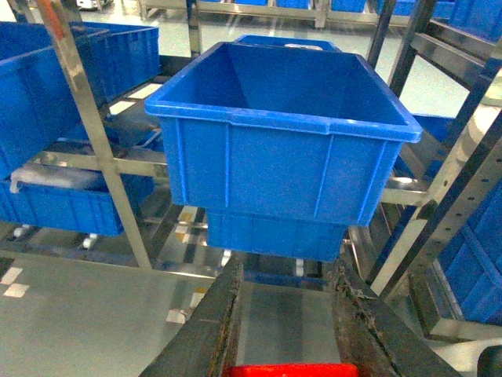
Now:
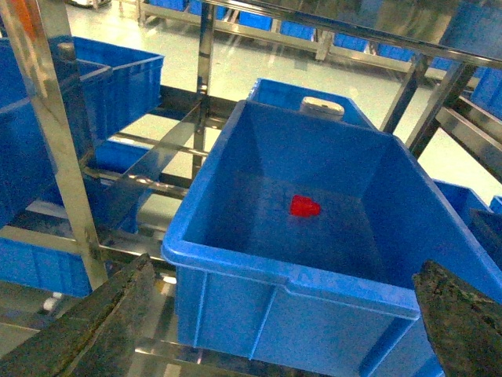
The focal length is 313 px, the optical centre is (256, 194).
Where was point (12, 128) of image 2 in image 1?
[40, 71]
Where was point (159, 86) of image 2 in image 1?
[158, 55]
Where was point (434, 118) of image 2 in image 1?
[410, 47]
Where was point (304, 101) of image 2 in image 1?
[285, 46]
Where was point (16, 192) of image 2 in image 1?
[48, 123]
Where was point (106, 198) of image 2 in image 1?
[115, 120]
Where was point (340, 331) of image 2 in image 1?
[283, 162]
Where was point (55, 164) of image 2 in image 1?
[72, 84]
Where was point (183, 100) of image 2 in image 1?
[180, 66]
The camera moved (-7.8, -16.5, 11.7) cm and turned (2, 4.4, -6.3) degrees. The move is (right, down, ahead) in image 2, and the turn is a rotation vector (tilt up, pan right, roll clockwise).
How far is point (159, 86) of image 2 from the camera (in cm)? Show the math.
Same point in image 1: (158, 55)
Lens distortion: small
Without the rotation = (158, 55) rotated by (-2, -4.4, 6.3) degrees = (148, 53)
Parallax in y = 53 - 86 = -33 px
Pixels from centre = 53 - 194 = -141 px
Depth = (focal length * move down - pixels from centre * move ahead) / parallax = (313 * (-16.5) - (-141) * 11.7) / (-33) = (-5164.5 - (-1649.7)) / (-33) = -3514.8 / (-33) = 106.5 cm
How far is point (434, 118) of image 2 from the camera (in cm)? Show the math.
Same point in image 1: (410, 47)
Lens distortion: small
Without the rotation = (410, 47) rotated by (-2, -4.4, 6.3) degrees = (393, 80)
Parallax in x = 393 - 434 = -41 px
Pixels from centre = 393 - 256 = 137 px
Depth = (focal length * move right - pixels from centre * move ahead) / parallax = (313 * (-7.8) - 137 * 11.7) / (-41) = (-2441.4 - 1602.9) / (-41) = -4044.3 / (-41) = 98.6 cm
